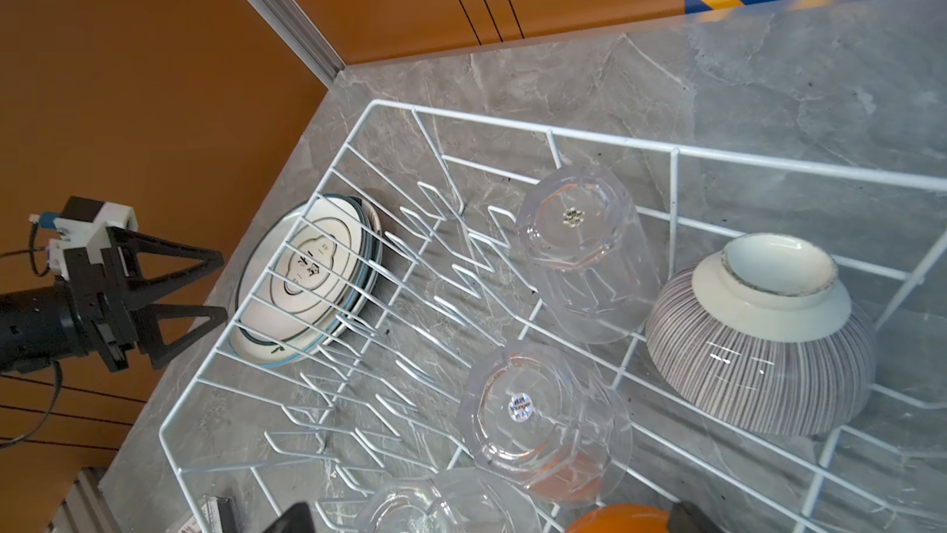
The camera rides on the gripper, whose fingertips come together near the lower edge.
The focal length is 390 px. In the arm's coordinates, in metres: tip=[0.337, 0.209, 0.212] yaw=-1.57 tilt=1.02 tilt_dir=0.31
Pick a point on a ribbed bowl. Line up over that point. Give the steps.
Ribbed bowl: at (762, 347)
Spot straight below the gripper: (603, 519)
Error right in the picture ≈ 0.088 m
Error up in the picture ≈ 0.067 m
Picture right, in the arm's axes = (cos(yaw), sin(yaw)) = (cos(-1.57), sin(-1.57)) = (0.001, -1.000)
Picture up, in the arm's axes = (-sin(yaw), cos(yaw)) = (1.000, 0.001)
Move = error right * picture right + error up * picture up = 0.088 * (0.001, -1.000) + 0.067 * (1.000, 0.001) = (0.067, -0.088) m
New position = tip + move = (0.337, 0.209) + (0.067, -0.088) = (0.404, 0.121) m
Distance to move = sqrt(0.067^2 + (-0.088)^2) = 0.111 m
Lined up before the move (within 0.02 m)? 0.111 >= 0.02, so no
